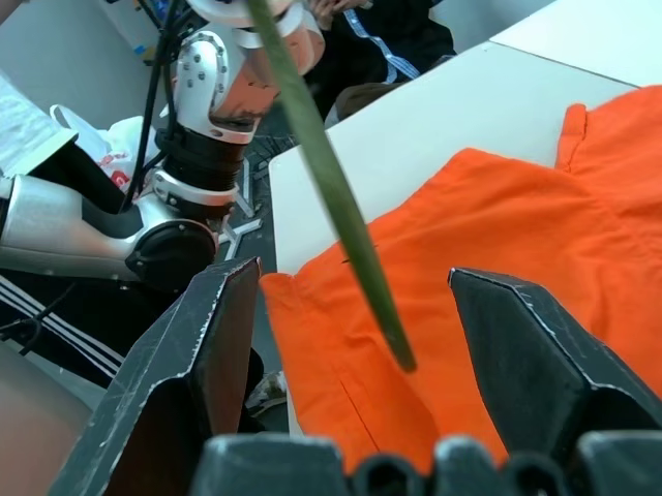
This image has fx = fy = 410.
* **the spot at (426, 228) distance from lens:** 35.3 centimetres
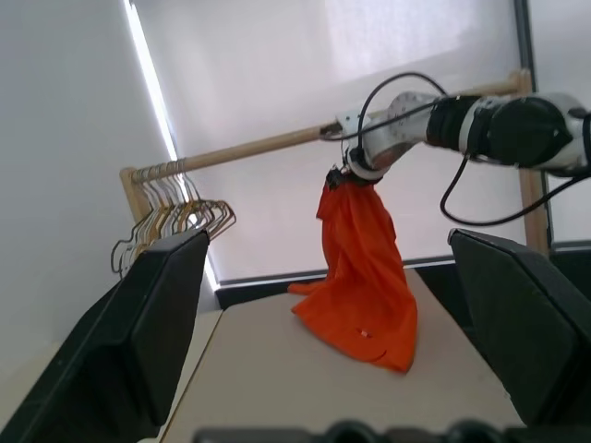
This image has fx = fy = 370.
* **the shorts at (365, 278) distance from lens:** 59.4 centimetres
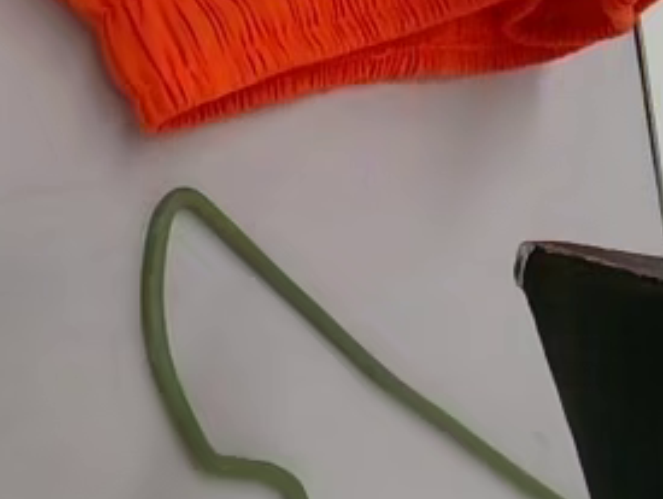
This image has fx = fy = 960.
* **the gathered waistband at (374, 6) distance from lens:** 20.8 centimetres
